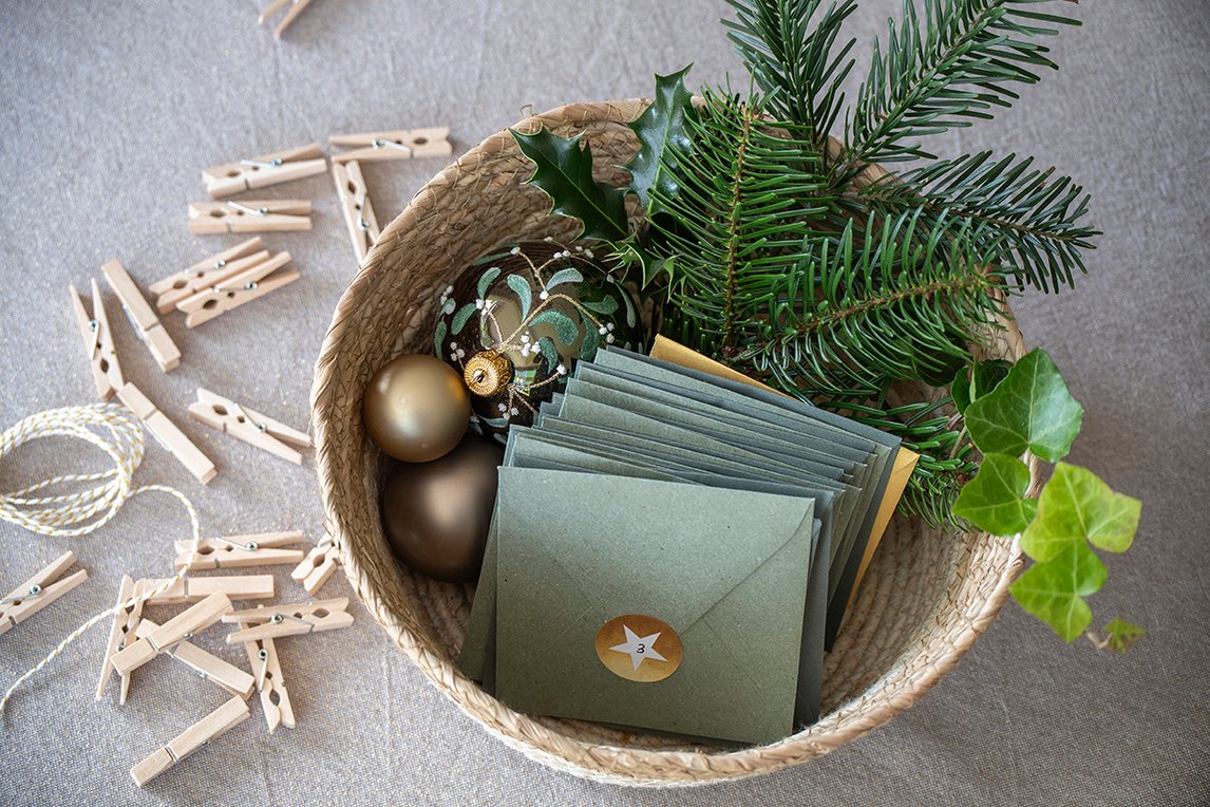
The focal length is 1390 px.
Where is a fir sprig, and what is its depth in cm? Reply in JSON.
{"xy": [1003, 209], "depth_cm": 68.0}
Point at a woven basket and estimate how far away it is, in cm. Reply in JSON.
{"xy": [433, 614], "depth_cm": 75.3}
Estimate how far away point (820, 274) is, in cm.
68.5
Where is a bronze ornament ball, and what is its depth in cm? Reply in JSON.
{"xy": [443, 509], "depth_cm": 71.2}
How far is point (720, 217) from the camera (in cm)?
67.6
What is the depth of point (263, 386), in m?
0.844
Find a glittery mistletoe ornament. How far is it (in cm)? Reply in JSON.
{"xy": [530, 325], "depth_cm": 71.0}
